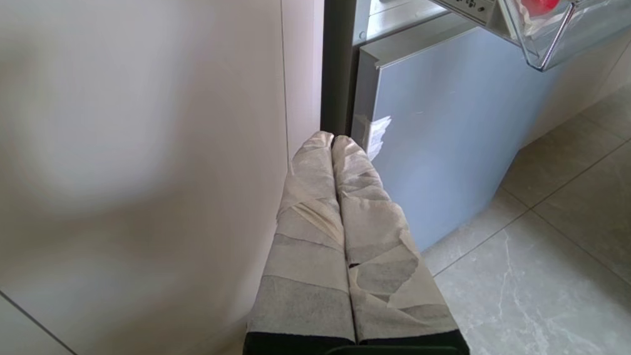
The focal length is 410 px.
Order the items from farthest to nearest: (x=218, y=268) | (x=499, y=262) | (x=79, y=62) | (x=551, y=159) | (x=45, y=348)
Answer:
(x=551, y=159) > (x=499, y=262) > (x=218, y=268) > (x=45, y=348) > (x=79, y=62)

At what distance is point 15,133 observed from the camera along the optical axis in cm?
38.2

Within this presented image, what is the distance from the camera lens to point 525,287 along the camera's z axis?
117.7cm

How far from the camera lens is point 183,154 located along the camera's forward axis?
53.3 centimetres

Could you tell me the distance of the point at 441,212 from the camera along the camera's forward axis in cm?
106.3

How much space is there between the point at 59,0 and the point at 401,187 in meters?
0.641

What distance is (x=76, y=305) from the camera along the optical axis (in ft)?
1.919

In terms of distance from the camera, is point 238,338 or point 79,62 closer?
point 79,62

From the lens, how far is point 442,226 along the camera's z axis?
1150 millimetres

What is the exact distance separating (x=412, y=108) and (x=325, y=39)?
0.579 feet

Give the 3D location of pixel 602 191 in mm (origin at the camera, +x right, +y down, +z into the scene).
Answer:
(952, 46, 1405)

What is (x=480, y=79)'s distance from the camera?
726 mm

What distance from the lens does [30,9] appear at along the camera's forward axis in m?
0.329

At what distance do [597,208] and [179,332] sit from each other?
1.319 metres

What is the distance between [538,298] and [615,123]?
2.936 ft

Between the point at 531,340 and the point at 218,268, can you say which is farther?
the point at 531,340

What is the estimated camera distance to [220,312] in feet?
2.878

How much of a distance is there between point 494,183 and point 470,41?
66.0 centimetres

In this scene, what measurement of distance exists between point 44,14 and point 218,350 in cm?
87.2

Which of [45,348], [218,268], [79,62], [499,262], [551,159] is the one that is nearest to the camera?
[79,62]

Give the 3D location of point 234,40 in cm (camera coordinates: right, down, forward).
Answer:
(-9.6, -16.0, 47.3)

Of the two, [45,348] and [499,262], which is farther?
[499,262]

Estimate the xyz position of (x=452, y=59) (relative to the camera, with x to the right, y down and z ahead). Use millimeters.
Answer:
(208, -180, 635)
